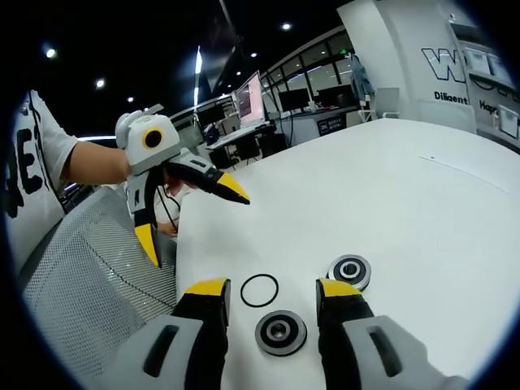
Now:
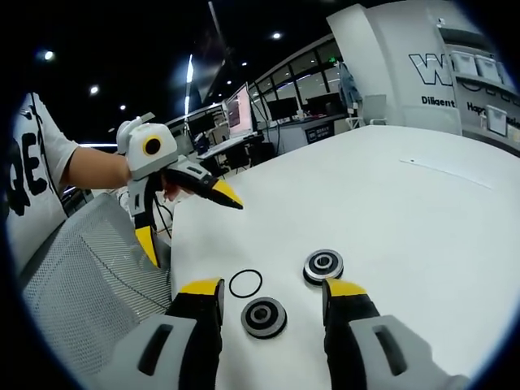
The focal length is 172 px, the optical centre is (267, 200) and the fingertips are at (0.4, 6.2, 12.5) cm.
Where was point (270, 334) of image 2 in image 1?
[288, 353]
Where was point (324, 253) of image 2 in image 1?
[351, 260]
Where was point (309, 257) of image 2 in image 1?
[334, 264]
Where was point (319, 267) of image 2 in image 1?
[345, 276]
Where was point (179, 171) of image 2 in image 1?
[182, 164]
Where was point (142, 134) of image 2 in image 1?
[142, 126]
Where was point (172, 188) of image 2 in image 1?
[175, 183]
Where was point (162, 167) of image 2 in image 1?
[163, 161]
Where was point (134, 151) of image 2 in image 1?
[133, 144]
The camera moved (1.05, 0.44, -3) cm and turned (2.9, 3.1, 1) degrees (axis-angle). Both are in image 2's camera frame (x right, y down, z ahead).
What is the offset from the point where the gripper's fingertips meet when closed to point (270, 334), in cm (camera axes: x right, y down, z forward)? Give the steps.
In image 1: (288, 353)
Lens distortion: too large to triangulate
Depth ~ 12.0 cm
Right of the camera ~ 0.3 cm
Down from the camera ~ 12.1 cm
Offset = (right, down, depth) - fingertips = (0.3, 12.1, 12.0) - (0.4, 6.2, 12.5) = (-0.1, 5.9, -0.5) cm
Between the fingers? no
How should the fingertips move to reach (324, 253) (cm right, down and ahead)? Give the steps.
In image 1: (351, 260)
Lens distortion: too large to triangulate
Depth ~ 17.7 cm
Right of the camera ~ 6.3 cm
Down from the camera ~ 6.0 cm
Offset = (right, down, depth) - fingertips = (6.3, 6.0, 17.7) - (0.4, 6.2, 12.5) = (5.9, -0.2, 5.2) cm
Between the fingers? no
